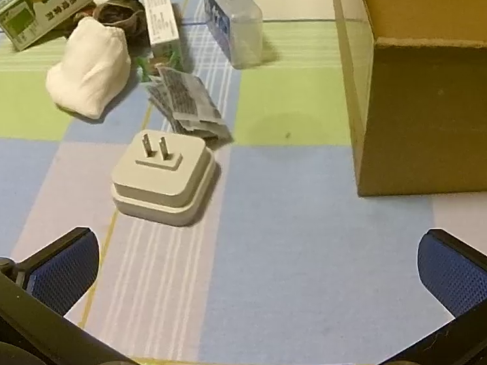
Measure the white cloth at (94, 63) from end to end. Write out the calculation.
Physical span ~ 8.7 cm
Edges: (67, 110), (117, 27)
Span in pixels = sqrt((117 - 67)**2 + (110 - 27)**2) = 97 px
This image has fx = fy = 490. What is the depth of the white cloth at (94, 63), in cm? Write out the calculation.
Depth = focal length * physical span / span in pixels = 490 * 8.7 / 97 = 43.9 cm
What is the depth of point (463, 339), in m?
0.063
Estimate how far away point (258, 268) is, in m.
0.300
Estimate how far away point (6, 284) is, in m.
0.076
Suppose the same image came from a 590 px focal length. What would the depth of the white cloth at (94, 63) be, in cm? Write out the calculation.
Depth = focal length * physical span / span in pixels = 590 * 8.7 / 97 = 52.9 cm
